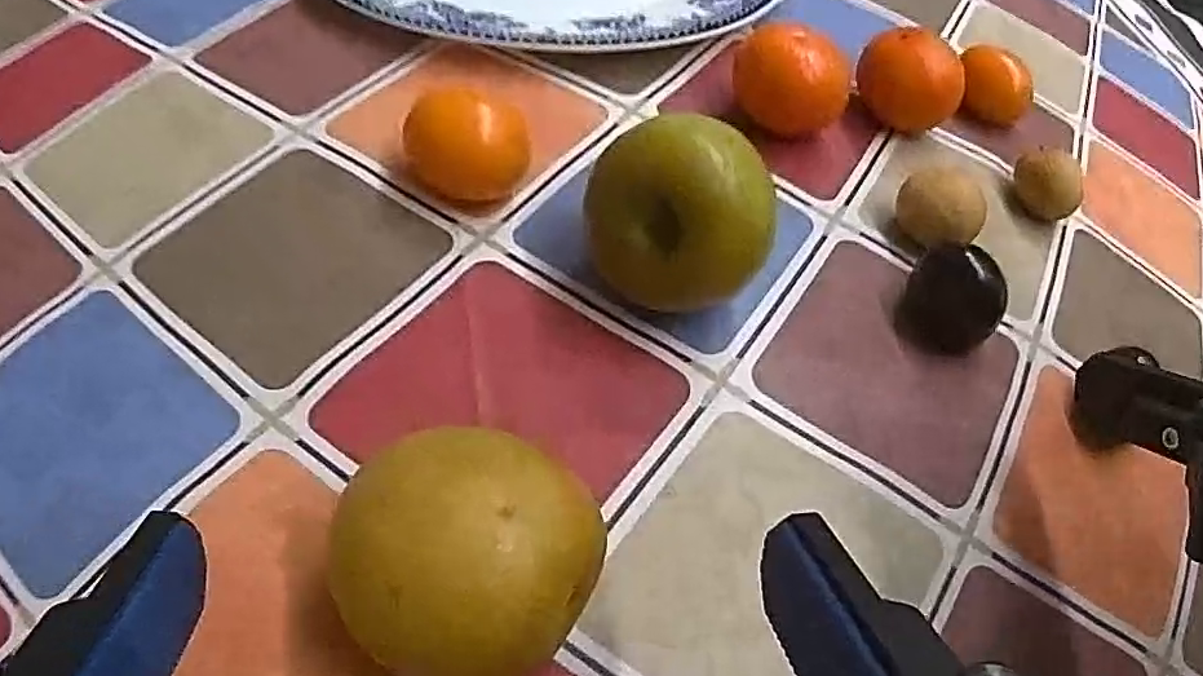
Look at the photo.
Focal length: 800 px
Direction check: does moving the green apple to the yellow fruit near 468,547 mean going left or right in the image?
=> Left
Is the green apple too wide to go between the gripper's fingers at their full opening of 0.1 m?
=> No
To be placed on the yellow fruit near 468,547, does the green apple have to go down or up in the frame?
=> Down
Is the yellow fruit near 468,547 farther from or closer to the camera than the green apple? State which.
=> Closer
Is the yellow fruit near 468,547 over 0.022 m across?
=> Yes
